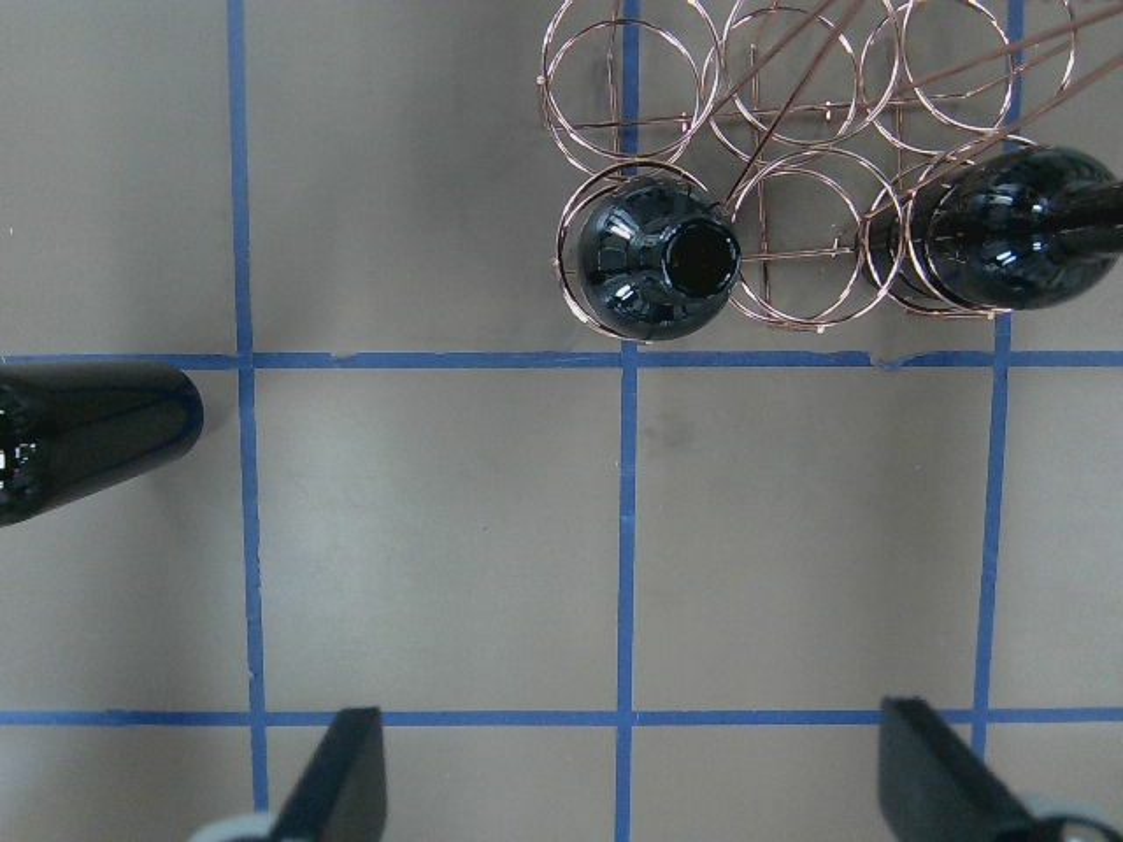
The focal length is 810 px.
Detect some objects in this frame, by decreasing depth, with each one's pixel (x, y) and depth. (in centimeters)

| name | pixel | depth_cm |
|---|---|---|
| dark glass bottle | [69, 432] | 36.2 |
| dark glass bottle | [1032, 227] | 33.6 |
| dark glass bottle | [658, 258] | 26.5 |

